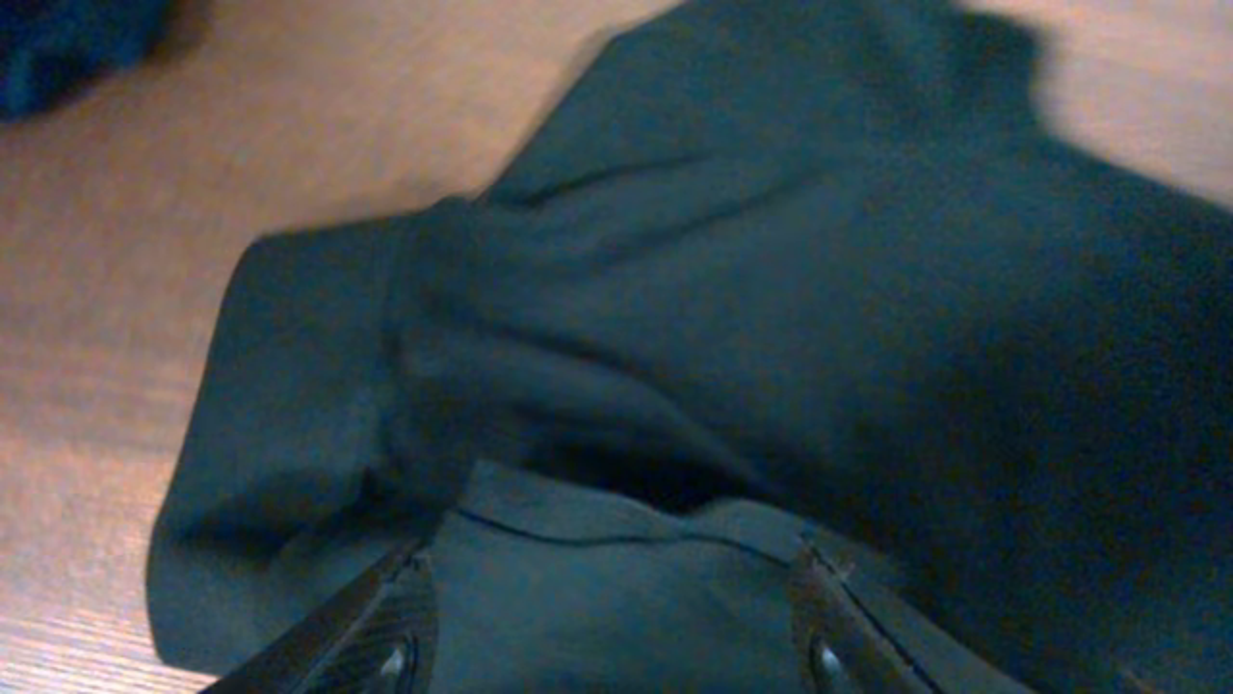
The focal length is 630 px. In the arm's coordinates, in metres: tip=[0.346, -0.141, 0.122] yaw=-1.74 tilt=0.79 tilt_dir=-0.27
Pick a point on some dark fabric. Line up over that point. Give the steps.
Dark fabric: at (802, 297)
Going straight down, the gripper lands at: (577, 564)
Gap right in the picture ≈ 0.088 m
Gap up in the picture ≈ 0.102 m
Picture right, in the arm's axes = (cos(yaw), sin(yaw)) = (cos(-1.74), sin(-1.74)) = (-0.168, -0.986)
Picture up, in the arm's axes = (-sin(yaw), cos(yaw)) = (0.986, -0.168)
Move = gap right × picture right + gap up × picture up = 0.088 × (-0.168, -0.986) + 0.102 × (0.986, -0.168) = (0.086, -0.104) m
Goal = tip + move = (0.346, -0.141) + (0.086, -0.104) = (0.432, -0.245) m
Length of the move = √(0.086² + (-0.104)²) = 0.135 m
Lined up to begin with (within 0.02 m)? 0.135 ≥ 0.02, so no
